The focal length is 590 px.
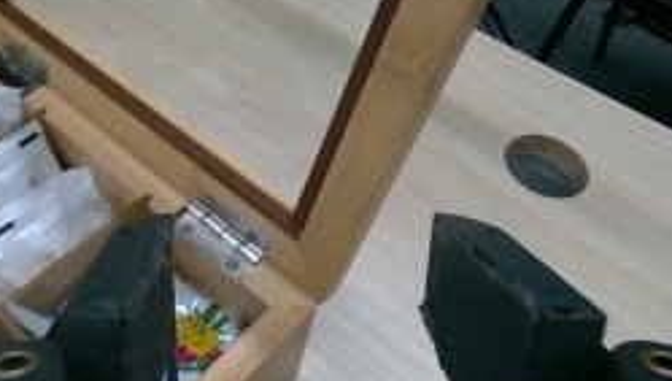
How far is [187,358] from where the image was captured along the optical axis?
206 mm

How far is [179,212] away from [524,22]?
1.46 m

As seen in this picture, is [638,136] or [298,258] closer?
[298,258]

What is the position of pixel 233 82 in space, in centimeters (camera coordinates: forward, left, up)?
(22.0, 3.9, 4.1)

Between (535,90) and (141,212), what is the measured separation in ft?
0.96

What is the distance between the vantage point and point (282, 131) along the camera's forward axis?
0.21 metres

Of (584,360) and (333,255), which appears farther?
(333,255)

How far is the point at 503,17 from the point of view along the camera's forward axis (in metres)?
1.53

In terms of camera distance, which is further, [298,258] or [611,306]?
[611,306]

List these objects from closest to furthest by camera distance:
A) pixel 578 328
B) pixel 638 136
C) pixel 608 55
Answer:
pixel 578 328 < pixel 638 136 < pixel 608 55

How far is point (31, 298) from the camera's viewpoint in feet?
0.64

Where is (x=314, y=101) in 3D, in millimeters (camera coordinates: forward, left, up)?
(201, 8, 30)

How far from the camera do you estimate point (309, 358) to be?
10.86 inches

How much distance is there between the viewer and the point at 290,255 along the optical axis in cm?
21.2

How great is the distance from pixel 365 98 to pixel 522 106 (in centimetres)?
25.8

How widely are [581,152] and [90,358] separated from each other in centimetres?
36.8

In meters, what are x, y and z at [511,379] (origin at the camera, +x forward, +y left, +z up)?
(0.077, -0.022, -0.024)

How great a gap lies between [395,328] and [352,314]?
0.072 feet

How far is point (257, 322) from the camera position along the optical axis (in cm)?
20.3

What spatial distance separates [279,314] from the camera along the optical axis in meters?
0.21

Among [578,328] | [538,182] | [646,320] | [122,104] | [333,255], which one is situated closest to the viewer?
[578,328]

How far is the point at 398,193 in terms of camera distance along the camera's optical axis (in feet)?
1.13

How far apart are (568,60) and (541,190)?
1.20 metres
